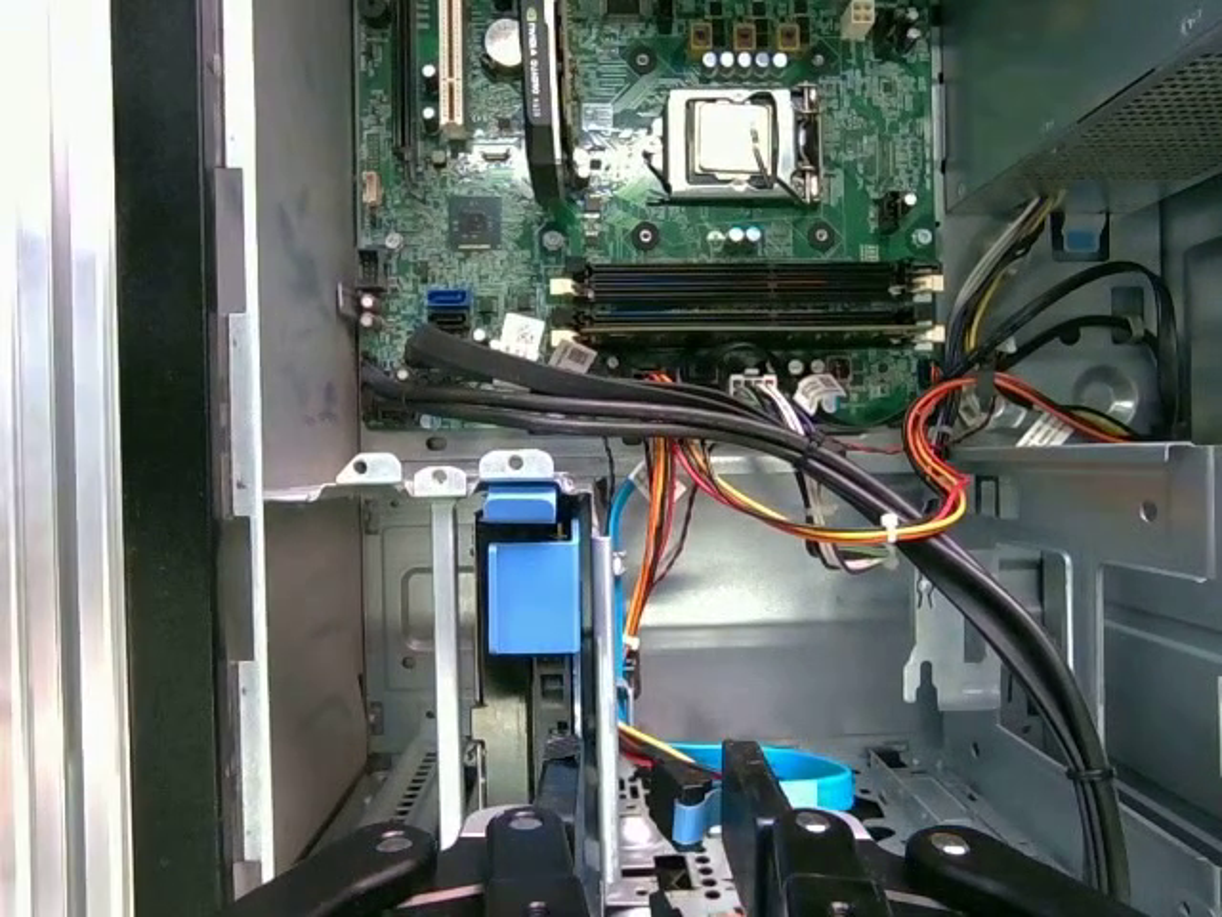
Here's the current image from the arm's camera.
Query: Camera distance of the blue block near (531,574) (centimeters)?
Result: 17.6 cm
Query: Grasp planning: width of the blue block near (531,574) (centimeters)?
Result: 2.1 cm
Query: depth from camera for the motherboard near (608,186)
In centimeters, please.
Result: 31.6 cm
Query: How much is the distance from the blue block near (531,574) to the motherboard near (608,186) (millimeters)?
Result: 201 mm
